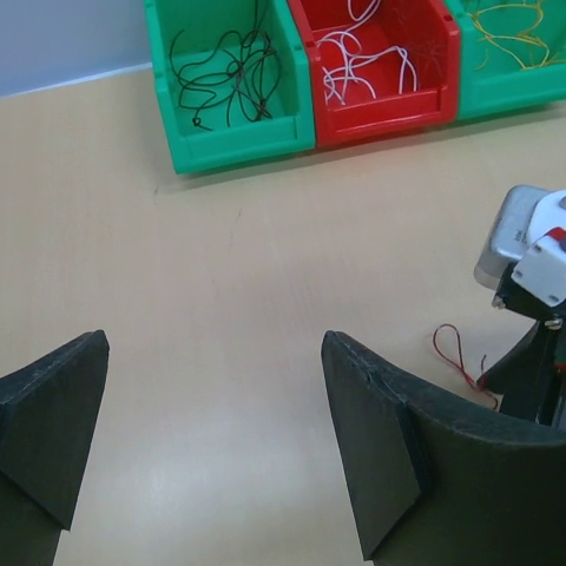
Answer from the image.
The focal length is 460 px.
Compute the distance between the fingertips and the red bin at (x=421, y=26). Answer in centimetres. -> Around 37.8 cm.
